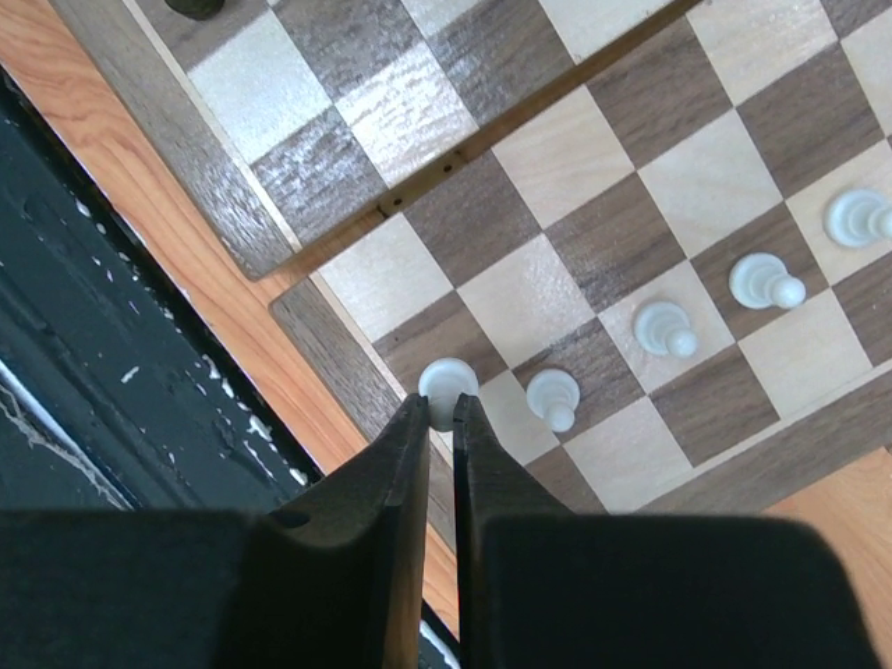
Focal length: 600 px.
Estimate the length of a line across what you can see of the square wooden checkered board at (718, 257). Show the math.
True span ≈ 13.2 cm
Opposite edges: (616, 64), (821, 452)
Apparent span = √((821 − 616)² + (452 − 64)²) = 439 px
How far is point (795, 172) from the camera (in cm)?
16.5
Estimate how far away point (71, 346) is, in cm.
21.5
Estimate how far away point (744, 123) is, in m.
0.162
